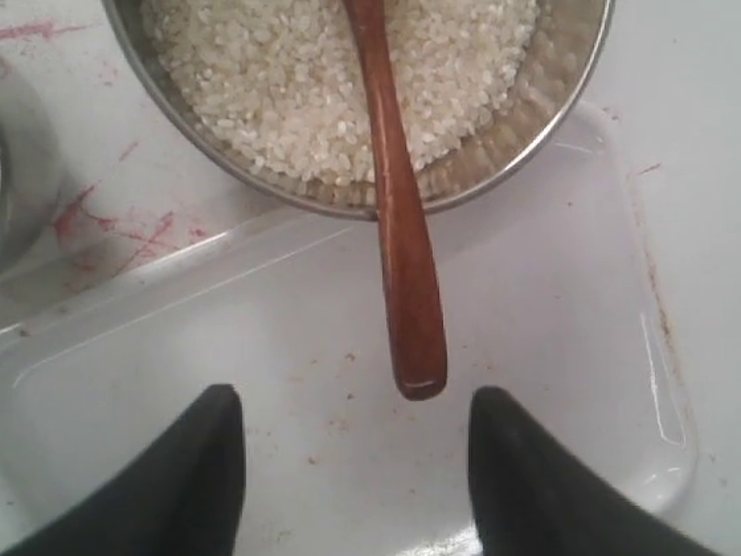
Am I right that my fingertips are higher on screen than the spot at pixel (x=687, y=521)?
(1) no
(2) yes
2
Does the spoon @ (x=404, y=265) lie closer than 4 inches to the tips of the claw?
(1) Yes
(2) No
1
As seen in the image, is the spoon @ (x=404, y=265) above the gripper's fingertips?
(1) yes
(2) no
1
